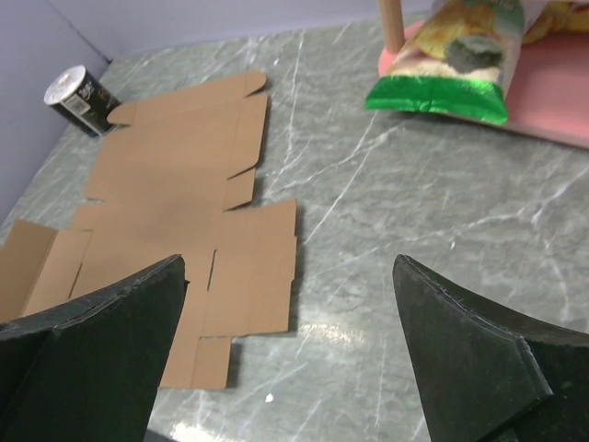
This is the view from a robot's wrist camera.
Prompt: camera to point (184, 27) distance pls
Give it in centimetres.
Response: 79.8 cm

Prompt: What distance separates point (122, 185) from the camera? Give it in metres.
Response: 0.654 m

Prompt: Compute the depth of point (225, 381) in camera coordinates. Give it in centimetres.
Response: 40.5 cm

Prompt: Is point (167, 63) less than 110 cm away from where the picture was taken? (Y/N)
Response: Y

